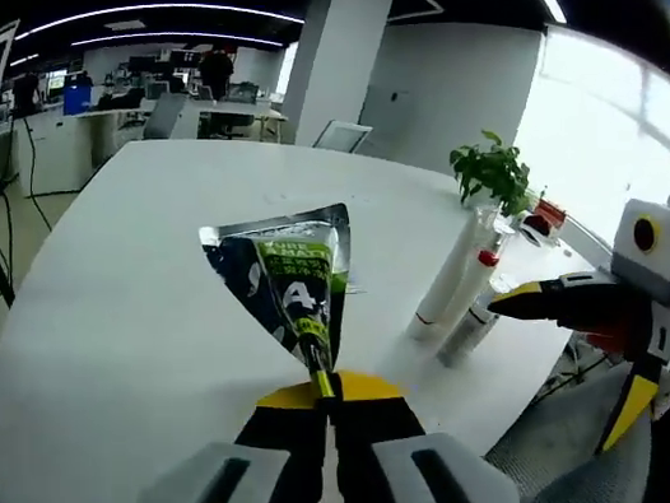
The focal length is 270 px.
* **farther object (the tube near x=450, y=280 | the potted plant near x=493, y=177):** the potted plant
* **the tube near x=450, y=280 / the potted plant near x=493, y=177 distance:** 828 millimeters
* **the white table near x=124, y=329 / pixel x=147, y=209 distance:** 285 millimeters
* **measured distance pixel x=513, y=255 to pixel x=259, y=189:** 788 millimeters
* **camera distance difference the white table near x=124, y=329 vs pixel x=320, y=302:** 91 millimeters
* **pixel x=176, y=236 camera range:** 374 millimeters
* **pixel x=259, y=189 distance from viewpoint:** 608 millimeters
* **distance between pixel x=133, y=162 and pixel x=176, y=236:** 455 millimeters
